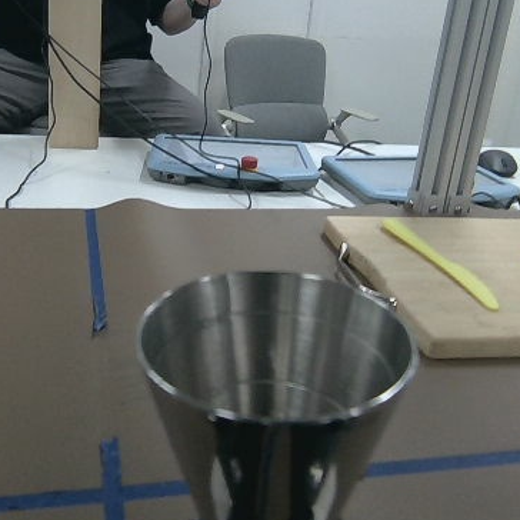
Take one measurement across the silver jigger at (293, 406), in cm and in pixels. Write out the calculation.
Actual span ≈ 6.8 cm
Edge pixels: (156, 406), (390, 406)
Span in pixels = 390 − 156 = 234 px
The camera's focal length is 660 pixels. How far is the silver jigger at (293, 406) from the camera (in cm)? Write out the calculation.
Distance from the camera = focal length × actual span ÷ span in pixels = 660 × 6.8 ÷ 234 = 19.2 cm
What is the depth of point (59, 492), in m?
0.334
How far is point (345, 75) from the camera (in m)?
2.757
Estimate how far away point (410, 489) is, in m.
0.355
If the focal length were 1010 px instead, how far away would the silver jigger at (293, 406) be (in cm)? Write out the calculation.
Distance from the camera = focal length × actual span ÷ span in pixels = 1010 × 6.8 ÷ 234 = 29.4 cm
